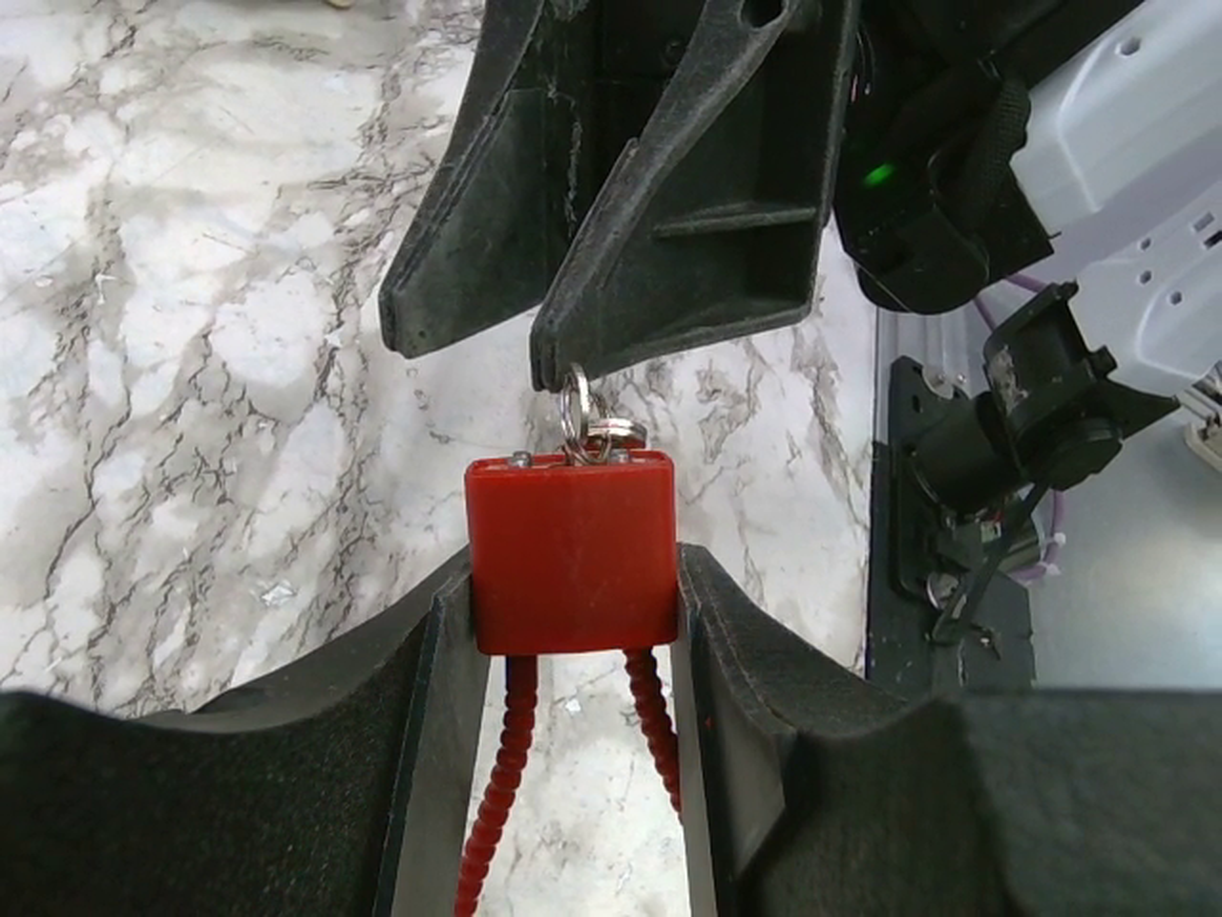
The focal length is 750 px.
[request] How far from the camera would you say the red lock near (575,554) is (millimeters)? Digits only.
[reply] 116
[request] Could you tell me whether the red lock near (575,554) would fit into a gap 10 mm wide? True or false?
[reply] false
